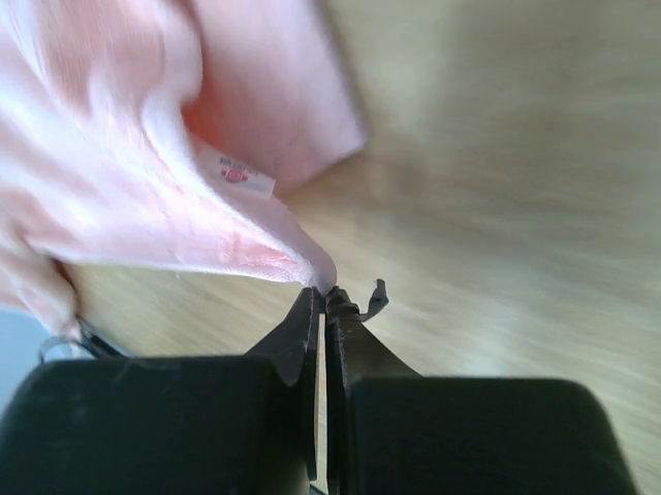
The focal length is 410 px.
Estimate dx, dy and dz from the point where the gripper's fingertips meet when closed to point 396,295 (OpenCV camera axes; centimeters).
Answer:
(3.1, 0.3, 2.9)

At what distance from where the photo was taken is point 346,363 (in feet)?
0.260

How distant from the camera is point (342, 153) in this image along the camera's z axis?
0.498ft

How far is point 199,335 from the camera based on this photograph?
33.3 cm

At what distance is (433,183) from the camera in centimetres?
13.8

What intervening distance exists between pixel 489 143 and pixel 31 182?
1.148ft

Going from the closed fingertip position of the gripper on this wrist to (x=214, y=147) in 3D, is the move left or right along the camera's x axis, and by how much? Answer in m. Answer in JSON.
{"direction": "left", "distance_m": 0.052}

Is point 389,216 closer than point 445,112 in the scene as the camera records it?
No

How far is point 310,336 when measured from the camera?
0.320 feet

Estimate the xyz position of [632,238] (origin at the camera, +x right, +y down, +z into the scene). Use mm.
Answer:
(85, -2, 113)

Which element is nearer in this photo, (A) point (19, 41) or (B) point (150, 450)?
(B) point (150, 450)

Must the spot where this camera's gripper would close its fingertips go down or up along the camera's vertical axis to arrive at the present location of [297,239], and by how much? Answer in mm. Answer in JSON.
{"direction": "up", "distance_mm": 21}

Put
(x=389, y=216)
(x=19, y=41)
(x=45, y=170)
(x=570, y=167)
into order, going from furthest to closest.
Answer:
(x=45, y=170) > (x=19, y=41) > (x=389, y=216) > (x=570, y=167)

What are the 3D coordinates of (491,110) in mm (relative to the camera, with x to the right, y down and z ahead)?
(46, -39, 116)

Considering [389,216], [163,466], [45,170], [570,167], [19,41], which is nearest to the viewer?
[163,466]

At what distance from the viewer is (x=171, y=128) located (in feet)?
0.526

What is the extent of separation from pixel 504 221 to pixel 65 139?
261 mm

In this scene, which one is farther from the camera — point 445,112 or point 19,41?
point 19,41

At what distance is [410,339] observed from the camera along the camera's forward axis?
0.621 ft

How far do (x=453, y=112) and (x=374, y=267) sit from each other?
7.6cm

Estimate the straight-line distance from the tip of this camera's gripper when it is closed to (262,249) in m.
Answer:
0.052

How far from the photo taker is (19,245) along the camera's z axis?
412mm

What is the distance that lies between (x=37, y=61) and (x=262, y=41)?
130mm

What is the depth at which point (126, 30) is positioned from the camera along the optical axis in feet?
0.540

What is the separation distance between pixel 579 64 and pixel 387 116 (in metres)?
0.056

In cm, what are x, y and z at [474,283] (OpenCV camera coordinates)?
(5.4, 1.4, 15.2)

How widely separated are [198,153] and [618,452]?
0.169 meters
